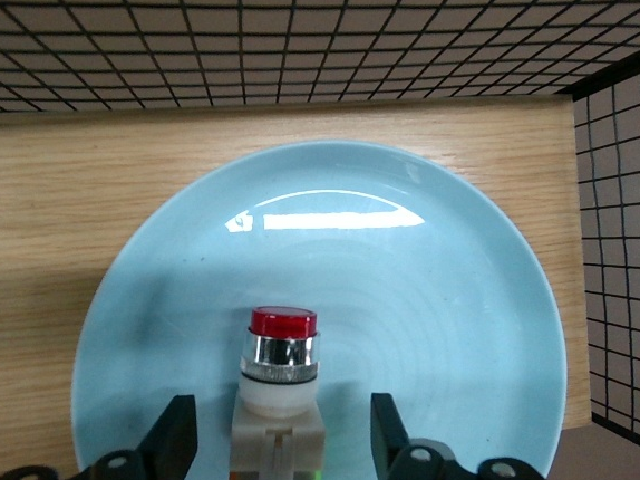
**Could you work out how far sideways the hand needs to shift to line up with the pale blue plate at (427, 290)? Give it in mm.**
59 millimetres right.

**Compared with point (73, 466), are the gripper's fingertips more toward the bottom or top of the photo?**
Top.

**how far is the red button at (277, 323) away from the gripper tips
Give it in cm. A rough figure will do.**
4 centimetres.

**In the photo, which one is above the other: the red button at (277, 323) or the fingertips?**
The red button at (277, 323).

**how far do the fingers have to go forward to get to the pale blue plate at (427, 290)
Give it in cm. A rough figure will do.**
2 centimetres.

